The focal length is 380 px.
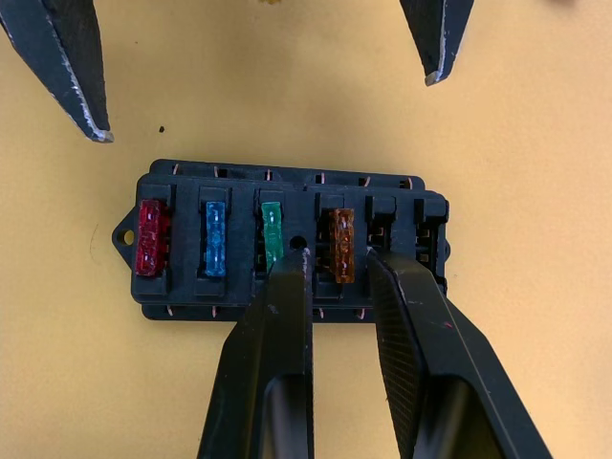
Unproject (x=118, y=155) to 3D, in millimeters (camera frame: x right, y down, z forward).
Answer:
(-62, -25, 124)

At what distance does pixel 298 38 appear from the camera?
0.134 metres

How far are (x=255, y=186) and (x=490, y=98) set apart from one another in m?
0.101

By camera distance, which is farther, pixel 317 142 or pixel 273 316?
pixel 317 142

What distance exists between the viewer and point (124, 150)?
0.408 ft

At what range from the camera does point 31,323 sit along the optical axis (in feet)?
0.390

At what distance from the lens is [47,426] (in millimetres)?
119

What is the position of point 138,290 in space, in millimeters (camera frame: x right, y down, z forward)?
(-45, 16, 100)

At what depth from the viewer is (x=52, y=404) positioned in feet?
0.392

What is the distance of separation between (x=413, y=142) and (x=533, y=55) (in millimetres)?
64

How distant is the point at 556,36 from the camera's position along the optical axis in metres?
0.150

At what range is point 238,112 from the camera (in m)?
0.131

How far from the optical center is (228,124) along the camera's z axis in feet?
0.427

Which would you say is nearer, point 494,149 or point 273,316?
point 273,316

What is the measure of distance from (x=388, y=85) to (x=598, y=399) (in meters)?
0.150

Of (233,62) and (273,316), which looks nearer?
(273,316)

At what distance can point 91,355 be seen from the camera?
0.398 ft

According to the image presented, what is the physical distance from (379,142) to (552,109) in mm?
75

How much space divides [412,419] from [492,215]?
105mm

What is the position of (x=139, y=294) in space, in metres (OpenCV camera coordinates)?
(-0.045, 0.017, 0.100)

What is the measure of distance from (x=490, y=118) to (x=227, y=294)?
11.9cm
